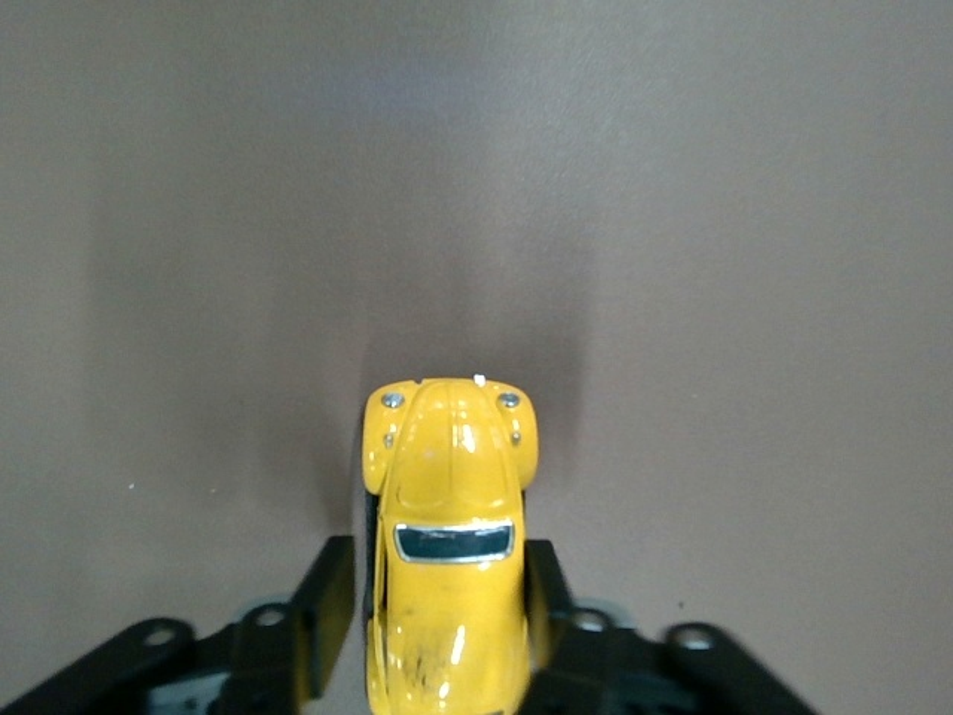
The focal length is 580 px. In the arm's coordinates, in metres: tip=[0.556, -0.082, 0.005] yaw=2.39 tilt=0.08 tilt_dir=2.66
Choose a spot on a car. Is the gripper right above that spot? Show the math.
Car: pixel (447, 508)
Going straight down, the gripper lands at: (442, 569)
Error right in the picture ≈ 0.000 m
Error up in the picture ≈ 0.029 m
Picture right, in the arm's axes = (cos(yaw), sin(yaw)) = (cos(2.39), sin(2.39)) = (-0.731, 0.683)
Picture up, in the arm's axes = (-sin(yaw), cos(yaw)) = (-0.683, -0.731)
Move = error right · picture right + error up · picture up = 0.000 · (-0.731, 0.683) + 0.029 · (-0.683, -0.731) = (-0.020, -0.021) m
Goal = tip + move = (0.556, -0.082) + (-0.020, -0.021) = (0.536, -0.103) m
Length of the move = √((-0.020)² + (-0.021)²) = 0.029 m
Lined up (within 0.02 m)? 0.029 ≥ 0.02, so no
